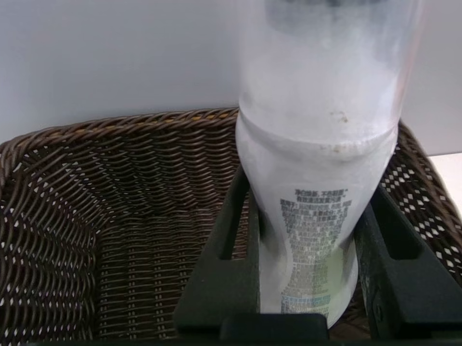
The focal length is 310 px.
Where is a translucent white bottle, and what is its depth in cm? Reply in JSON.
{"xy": [326, 49], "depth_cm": 8.6}
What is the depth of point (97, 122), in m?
0.224
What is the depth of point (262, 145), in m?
0.104
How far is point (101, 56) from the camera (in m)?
0.195
